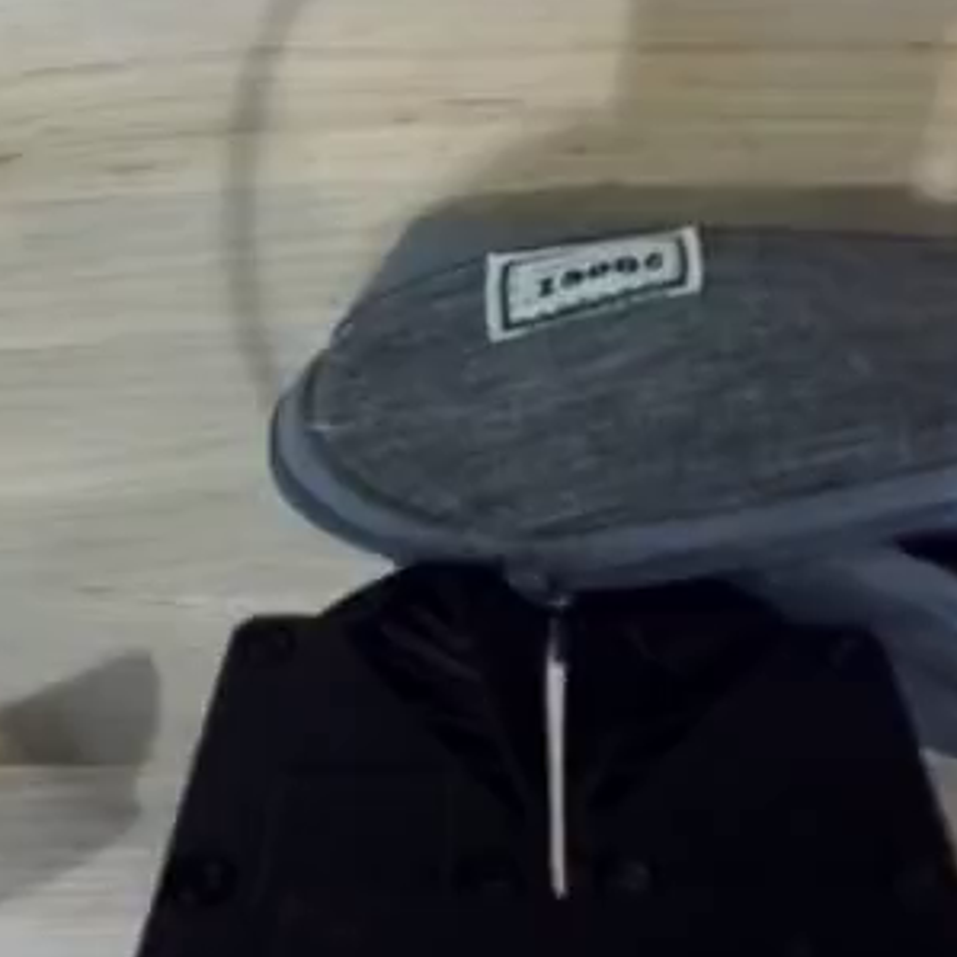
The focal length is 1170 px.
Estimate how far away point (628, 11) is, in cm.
22.4
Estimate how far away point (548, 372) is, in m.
0.203
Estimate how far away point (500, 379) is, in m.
0.205
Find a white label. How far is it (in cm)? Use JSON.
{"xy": [587, 286], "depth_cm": 21.2}
